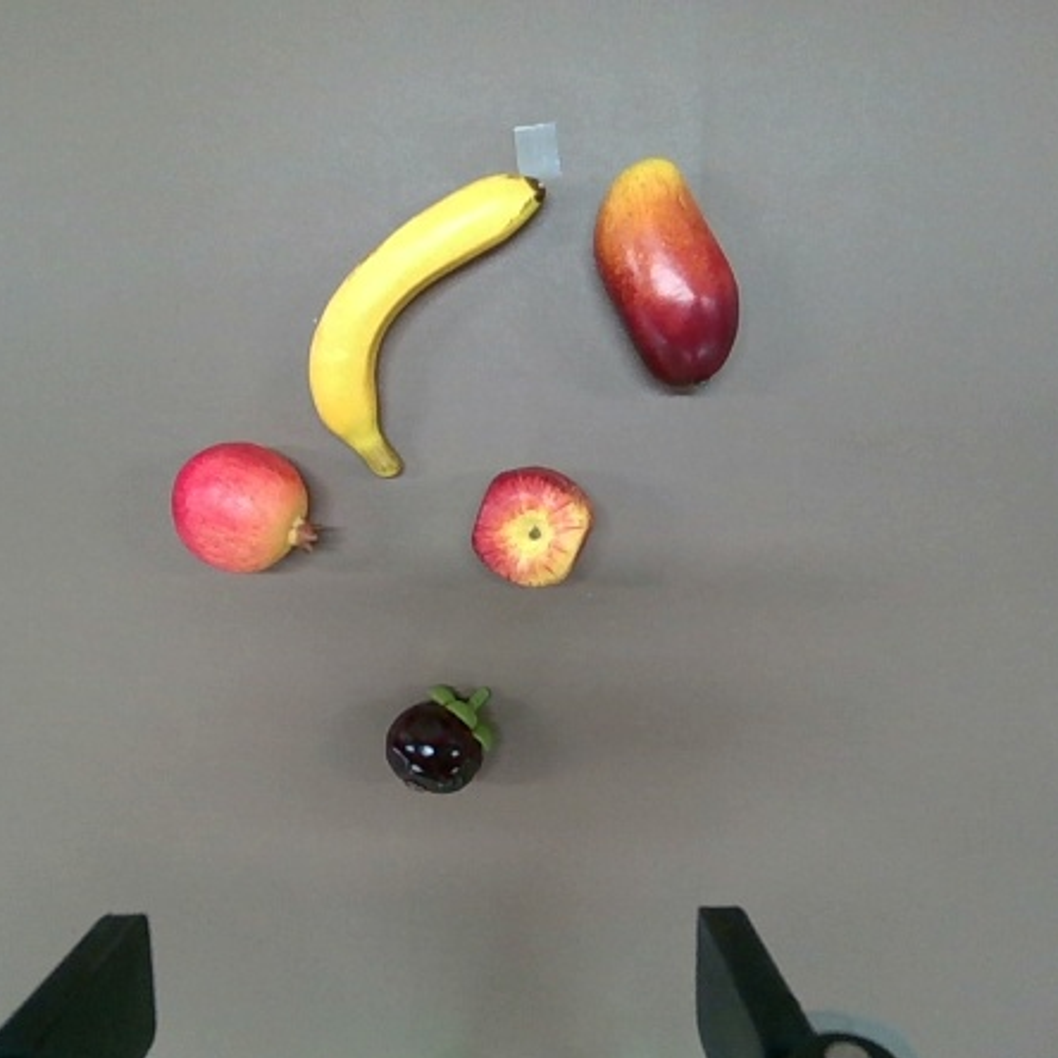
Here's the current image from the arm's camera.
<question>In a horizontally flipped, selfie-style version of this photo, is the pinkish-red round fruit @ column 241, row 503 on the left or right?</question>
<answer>right</answer>
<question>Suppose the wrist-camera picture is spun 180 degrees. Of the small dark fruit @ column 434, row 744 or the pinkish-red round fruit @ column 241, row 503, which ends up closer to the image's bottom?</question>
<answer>the pinkish-red round fruit</answer>
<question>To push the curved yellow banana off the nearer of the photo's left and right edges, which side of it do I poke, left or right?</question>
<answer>right</answer>
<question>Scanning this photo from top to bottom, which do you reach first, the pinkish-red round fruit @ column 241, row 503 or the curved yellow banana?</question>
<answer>the curved yellow banana</answer>
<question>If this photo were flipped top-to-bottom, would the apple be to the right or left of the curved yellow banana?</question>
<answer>right</answer>
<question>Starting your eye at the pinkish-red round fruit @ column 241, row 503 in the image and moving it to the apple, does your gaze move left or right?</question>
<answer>right</answer>
